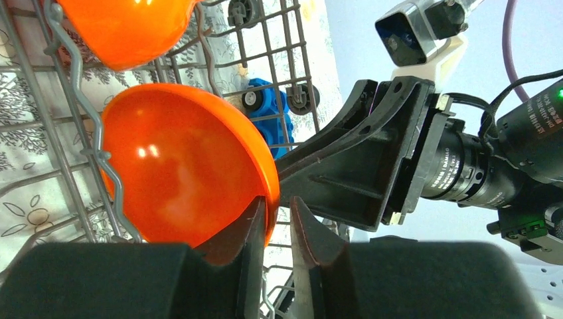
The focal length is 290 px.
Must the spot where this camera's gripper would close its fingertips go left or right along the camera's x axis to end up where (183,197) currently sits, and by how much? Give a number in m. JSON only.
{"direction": "left", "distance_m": 0.060}

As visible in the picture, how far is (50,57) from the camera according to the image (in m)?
0.16

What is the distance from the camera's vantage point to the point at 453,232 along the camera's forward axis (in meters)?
0.72

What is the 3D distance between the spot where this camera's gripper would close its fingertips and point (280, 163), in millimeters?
66

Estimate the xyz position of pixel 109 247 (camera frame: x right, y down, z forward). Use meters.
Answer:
(-0.021, 0.010, 0.034)

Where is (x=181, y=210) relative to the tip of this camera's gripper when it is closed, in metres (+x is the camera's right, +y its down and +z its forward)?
(-0.061, 0.011, 0.028)

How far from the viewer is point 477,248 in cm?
3.4

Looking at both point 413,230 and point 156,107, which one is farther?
point 413,230

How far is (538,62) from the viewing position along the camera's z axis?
52.3 centimetres

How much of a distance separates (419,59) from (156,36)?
6.77 inches

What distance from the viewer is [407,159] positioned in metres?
0.18

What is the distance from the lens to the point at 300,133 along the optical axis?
1.469ft

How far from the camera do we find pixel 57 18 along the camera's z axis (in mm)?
114

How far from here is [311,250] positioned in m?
0.08

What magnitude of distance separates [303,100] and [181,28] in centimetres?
13.8

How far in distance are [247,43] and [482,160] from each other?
0.27m

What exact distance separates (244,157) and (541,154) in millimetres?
184

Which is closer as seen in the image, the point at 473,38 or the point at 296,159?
the point at 296,159

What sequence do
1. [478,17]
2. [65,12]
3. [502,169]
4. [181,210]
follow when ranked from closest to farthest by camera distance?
1. [65,12]
2. [181,210]
3. [502,169]
4. [478,17]

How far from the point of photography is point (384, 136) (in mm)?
178

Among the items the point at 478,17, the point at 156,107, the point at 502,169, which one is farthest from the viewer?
the point at 478,17

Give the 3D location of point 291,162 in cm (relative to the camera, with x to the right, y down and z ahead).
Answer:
(0.6, 0.0, 21.2)

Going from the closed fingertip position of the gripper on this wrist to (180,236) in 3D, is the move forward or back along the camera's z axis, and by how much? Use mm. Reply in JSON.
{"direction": "forward", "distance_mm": 25}

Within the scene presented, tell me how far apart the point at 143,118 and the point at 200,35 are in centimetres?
13.3

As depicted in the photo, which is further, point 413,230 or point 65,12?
point 413,230

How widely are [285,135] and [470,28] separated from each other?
0.49 m

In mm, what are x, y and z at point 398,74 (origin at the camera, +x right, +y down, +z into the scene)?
(89, -68, 219)
